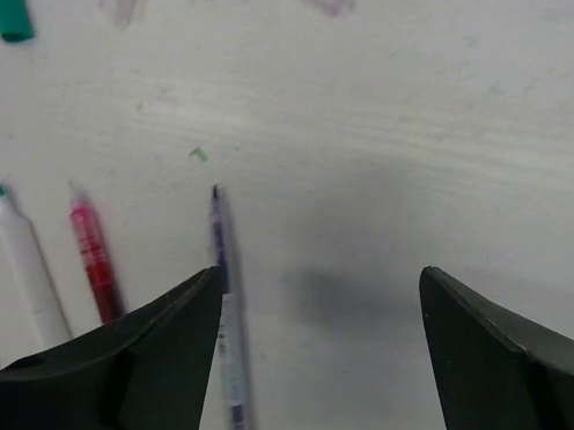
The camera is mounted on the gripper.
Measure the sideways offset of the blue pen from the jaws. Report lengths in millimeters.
left by 39

